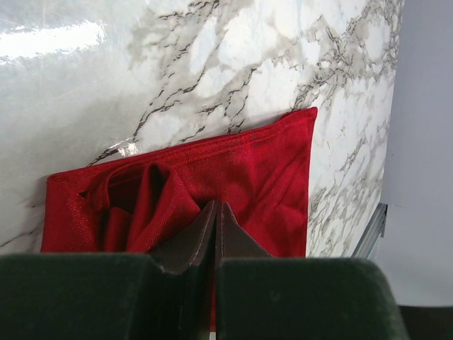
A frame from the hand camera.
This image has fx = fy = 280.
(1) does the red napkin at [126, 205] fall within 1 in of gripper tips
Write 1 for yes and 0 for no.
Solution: 0
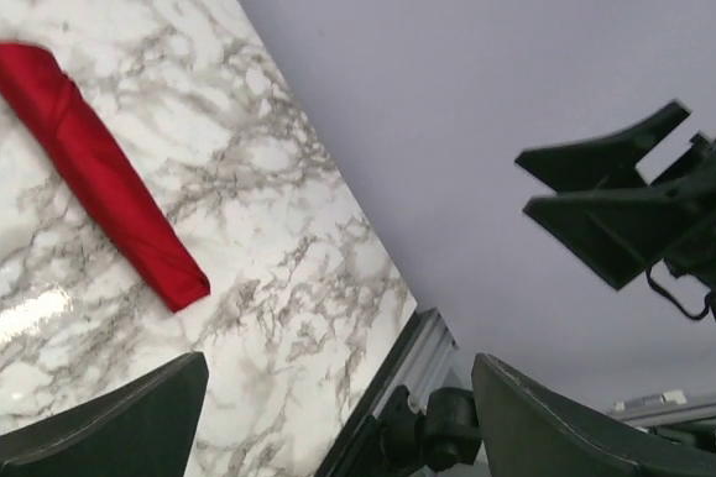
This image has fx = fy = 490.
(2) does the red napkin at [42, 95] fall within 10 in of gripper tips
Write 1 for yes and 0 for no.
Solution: 0
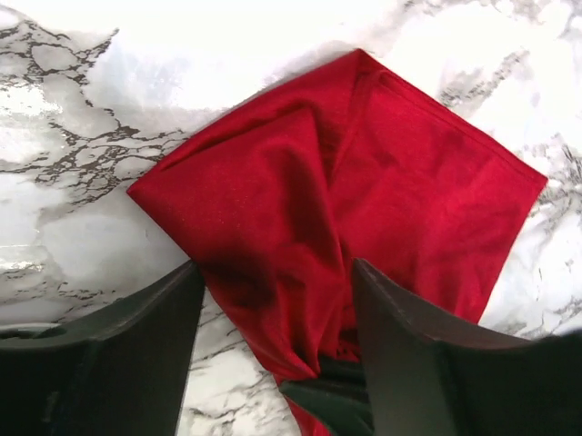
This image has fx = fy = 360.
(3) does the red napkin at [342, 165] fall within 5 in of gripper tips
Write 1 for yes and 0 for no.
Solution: 1
